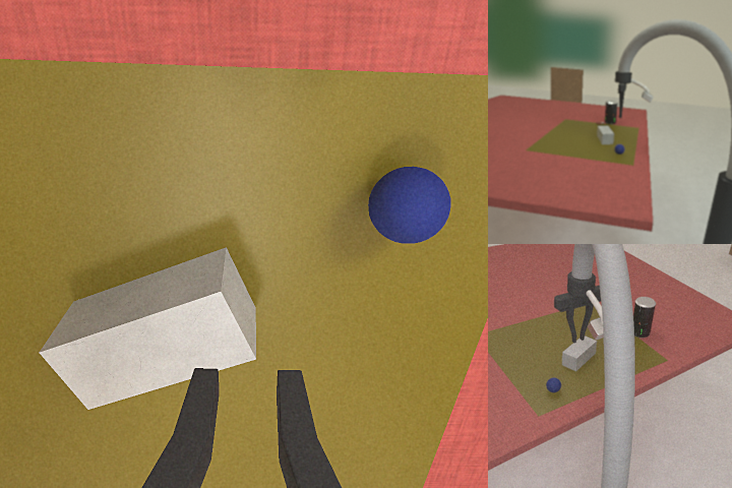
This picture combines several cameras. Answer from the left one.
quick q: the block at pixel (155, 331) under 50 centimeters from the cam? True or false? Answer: True
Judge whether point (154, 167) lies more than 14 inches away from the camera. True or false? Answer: False
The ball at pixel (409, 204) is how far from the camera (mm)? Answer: 184 millimeters
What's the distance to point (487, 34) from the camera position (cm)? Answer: 18.3 centimeters
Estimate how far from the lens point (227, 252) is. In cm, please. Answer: 23.9 centimeters
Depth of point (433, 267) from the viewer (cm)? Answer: 24.2 centimeters
